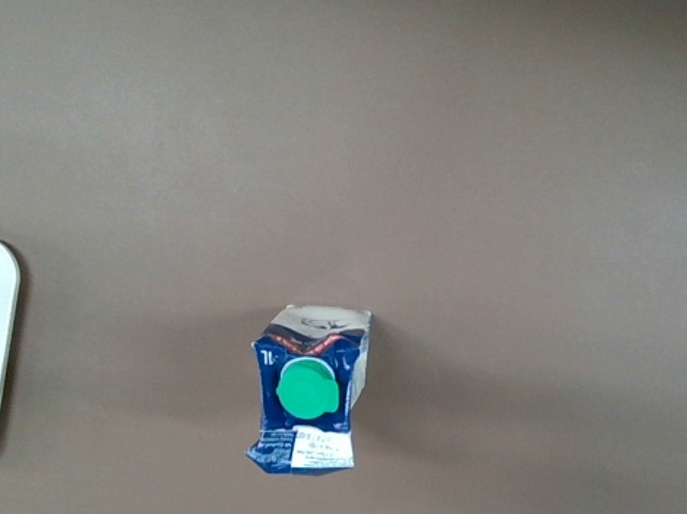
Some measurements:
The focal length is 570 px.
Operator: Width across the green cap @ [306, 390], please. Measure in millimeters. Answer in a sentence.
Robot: The estimated width of the green cap @ [306, 390] is 32 mm.
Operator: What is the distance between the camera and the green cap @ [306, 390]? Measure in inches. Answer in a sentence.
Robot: The green cap @ [306, 390] is at a depth of 11.9 in.
